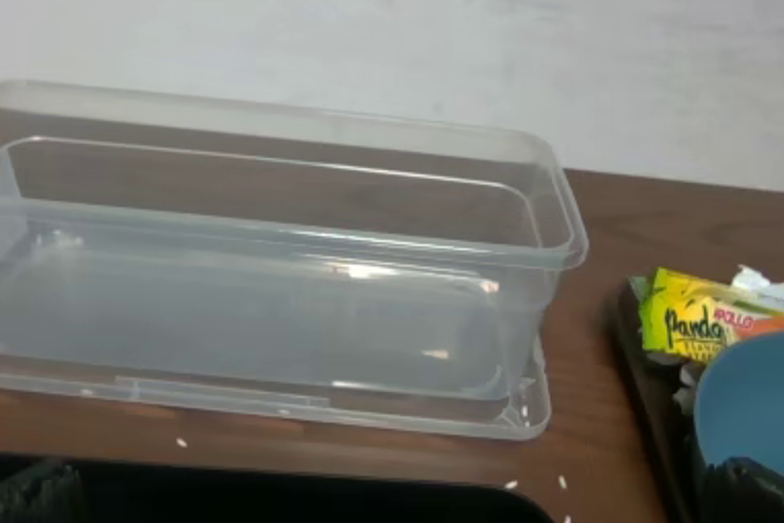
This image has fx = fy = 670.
Query: Measure how far the snack wrapper is from the gripper's fingertips. Reply in plain English.
Result: About 0.303 m.
